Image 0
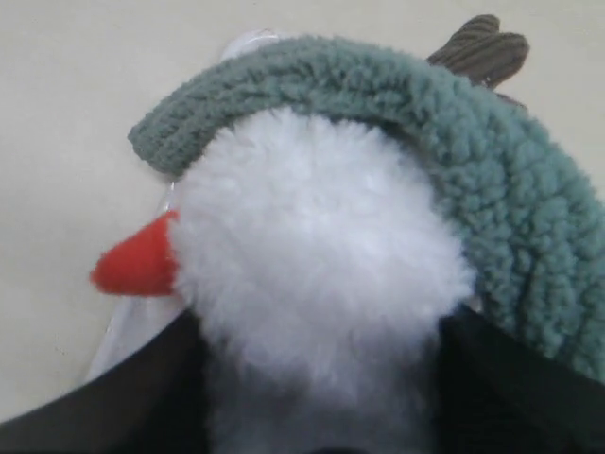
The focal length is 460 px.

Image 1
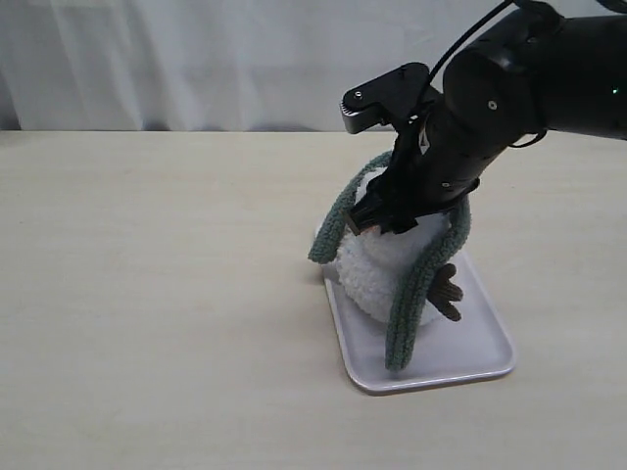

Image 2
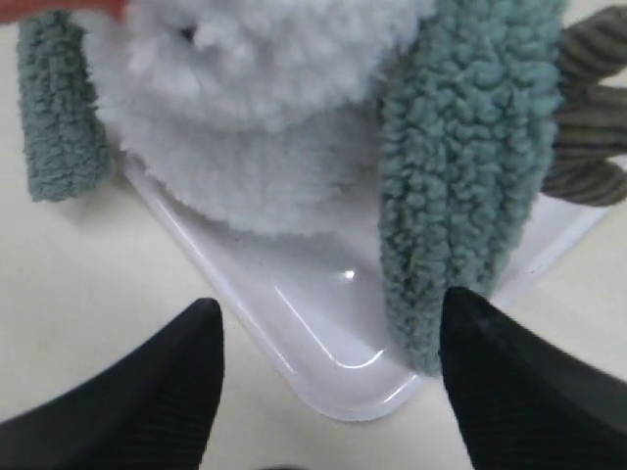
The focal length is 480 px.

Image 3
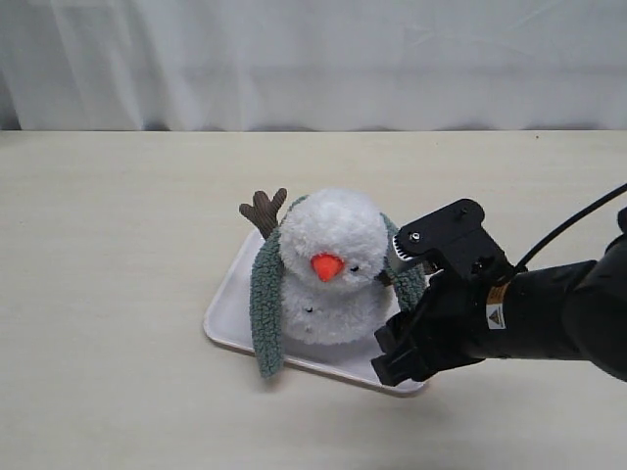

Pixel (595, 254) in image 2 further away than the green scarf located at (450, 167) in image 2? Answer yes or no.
yes
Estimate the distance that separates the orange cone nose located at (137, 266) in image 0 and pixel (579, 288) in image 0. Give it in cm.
Roughly 9.2 centimeters.
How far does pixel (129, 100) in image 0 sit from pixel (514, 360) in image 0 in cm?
Estimated: 25.1 centimeters.
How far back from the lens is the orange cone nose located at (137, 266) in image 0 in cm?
It's 10.1 centimeters away.
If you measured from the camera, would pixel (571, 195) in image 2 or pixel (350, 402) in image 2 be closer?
Pixel (571, 195) in image 2 sits closer.
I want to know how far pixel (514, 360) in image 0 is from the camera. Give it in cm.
The depth is 7.7 centimeters.
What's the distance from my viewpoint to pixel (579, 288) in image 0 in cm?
I'd say 9.6 centimeters.
